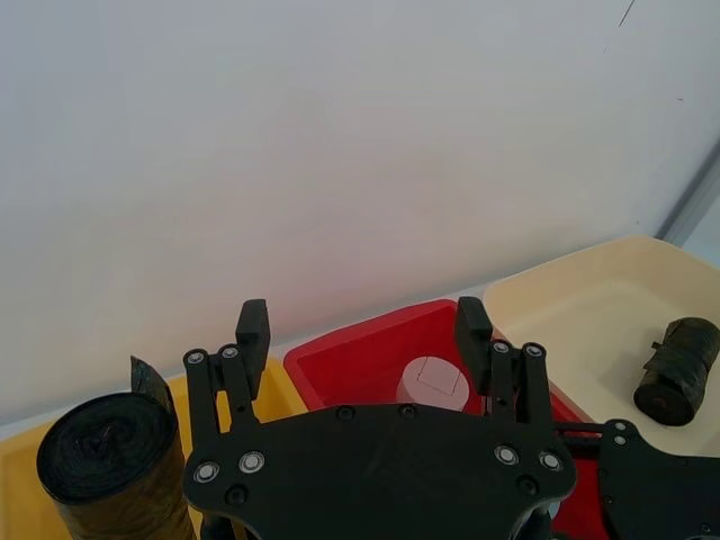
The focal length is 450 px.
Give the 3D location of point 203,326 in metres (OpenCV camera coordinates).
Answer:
(-0.142, 0.047, 0.399)

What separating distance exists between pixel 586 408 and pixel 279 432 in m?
0.423

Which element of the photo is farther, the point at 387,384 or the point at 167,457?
the point at 387,384

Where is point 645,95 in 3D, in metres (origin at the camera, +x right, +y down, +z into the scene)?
(0.345, -0.219, 0.533)

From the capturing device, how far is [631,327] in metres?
0.547

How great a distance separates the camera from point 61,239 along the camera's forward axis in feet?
0.955

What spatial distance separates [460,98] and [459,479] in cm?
36.5

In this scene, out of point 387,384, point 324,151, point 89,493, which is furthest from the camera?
point 387,384

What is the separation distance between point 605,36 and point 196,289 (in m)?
0.461

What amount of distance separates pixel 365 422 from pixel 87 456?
122mm

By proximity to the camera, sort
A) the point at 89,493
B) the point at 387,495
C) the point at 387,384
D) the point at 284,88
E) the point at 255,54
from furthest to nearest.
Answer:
the point at 387,384 > the point at 284,88 > the point at 255,54 > the point at 89,493 > the point at 387,495

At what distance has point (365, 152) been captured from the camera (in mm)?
375

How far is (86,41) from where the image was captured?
0.237m

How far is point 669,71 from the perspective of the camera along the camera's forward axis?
0.530m

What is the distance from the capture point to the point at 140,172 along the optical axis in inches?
11.50

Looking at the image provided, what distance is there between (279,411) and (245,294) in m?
0.121

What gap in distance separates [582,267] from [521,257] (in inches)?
3.60

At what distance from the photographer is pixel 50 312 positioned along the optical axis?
0.317m

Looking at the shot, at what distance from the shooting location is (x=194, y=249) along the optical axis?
34.7 centimetres

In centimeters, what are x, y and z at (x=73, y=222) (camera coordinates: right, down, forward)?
(-18.9, -3.5, 28.9)

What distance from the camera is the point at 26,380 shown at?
34.0cm

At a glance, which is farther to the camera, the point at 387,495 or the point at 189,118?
the point at 189,118
